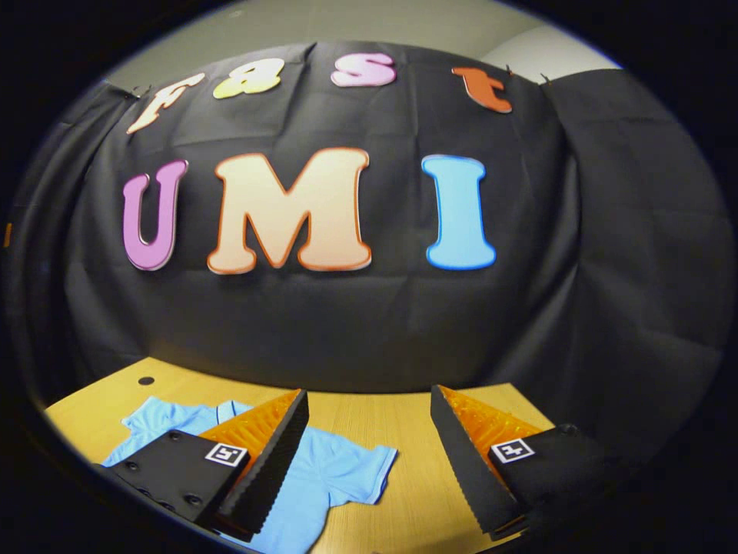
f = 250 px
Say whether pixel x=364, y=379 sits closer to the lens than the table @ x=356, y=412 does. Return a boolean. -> false
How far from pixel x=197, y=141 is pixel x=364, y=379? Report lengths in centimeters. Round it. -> roughly 82 cm
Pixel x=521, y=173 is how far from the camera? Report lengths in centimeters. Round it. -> Around 54 cm.
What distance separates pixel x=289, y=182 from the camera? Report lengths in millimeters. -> Approximately 493 mm.
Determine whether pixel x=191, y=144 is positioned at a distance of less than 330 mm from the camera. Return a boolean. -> false
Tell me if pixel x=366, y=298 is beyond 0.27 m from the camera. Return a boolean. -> true
